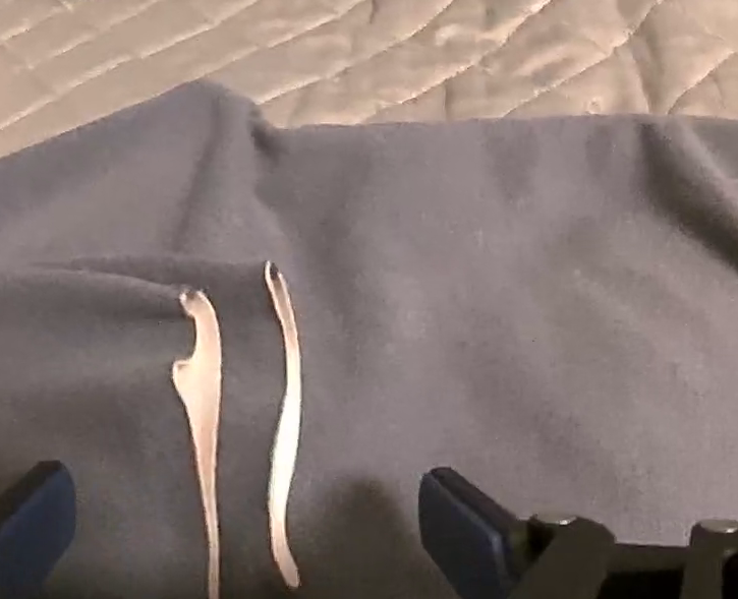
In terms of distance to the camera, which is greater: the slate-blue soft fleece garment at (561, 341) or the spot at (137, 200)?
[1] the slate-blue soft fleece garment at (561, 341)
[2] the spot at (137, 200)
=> 2
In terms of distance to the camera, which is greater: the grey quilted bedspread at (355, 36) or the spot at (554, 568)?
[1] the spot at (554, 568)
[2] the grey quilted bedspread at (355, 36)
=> 2
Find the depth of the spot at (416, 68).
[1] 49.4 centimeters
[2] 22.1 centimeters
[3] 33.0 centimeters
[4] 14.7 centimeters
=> 3
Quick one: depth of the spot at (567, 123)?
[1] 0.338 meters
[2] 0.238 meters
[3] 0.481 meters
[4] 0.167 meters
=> 2
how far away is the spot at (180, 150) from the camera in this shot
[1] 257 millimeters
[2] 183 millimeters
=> 1
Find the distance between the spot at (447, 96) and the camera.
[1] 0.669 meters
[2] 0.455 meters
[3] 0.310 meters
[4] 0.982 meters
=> 3
